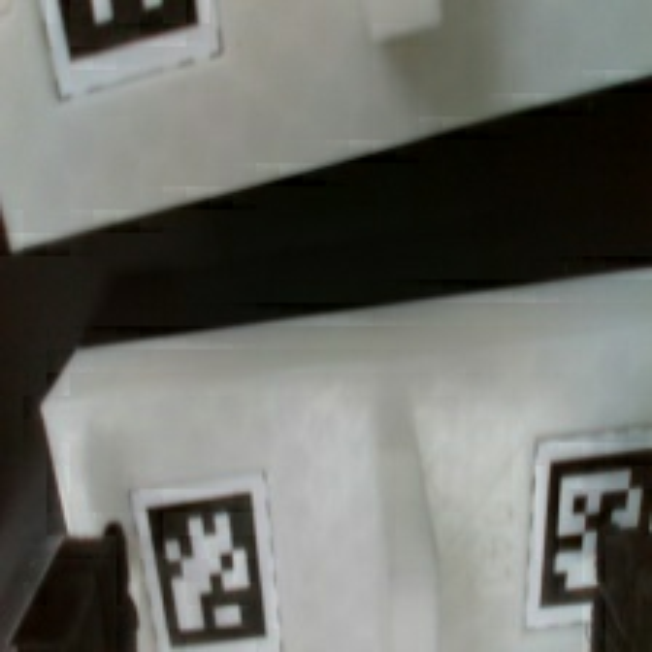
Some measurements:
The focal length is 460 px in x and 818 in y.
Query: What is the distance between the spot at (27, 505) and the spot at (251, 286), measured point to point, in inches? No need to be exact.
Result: 2 in
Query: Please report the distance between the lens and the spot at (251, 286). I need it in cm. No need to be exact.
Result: 9 cm
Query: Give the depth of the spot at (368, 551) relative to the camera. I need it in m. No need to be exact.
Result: 0.09 m
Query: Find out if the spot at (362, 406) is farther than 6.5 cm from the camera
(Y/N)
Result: Y
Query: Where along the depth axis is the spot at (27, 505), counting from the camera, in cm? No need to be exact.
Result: 10 cm
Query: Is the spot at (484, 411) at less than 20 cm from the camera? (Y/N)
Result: Y
